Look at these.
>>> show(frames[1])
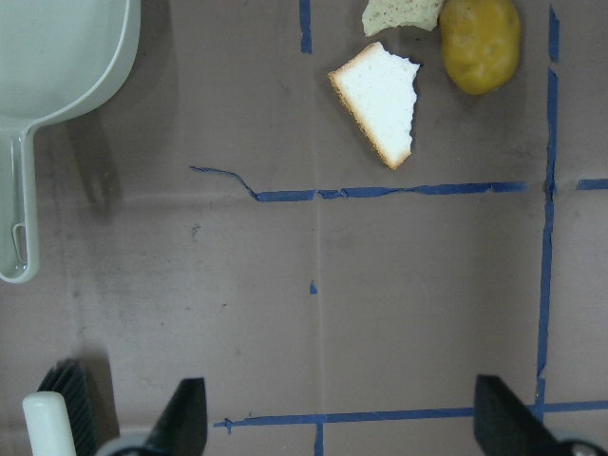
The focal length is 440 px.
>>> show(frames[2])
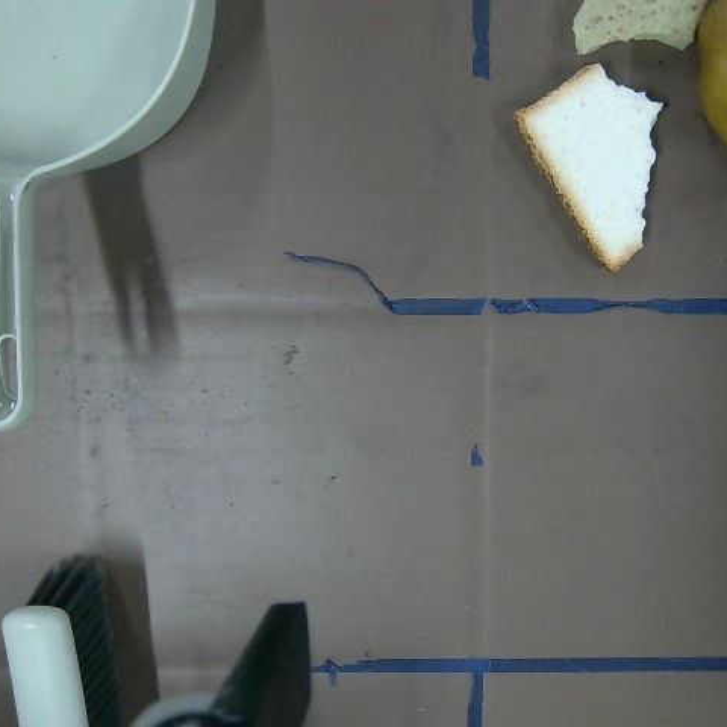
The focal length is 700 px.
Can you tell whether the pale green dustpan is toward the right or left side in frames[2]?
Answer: Left
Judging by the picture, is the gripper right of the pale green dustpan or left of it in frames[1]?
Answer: Right
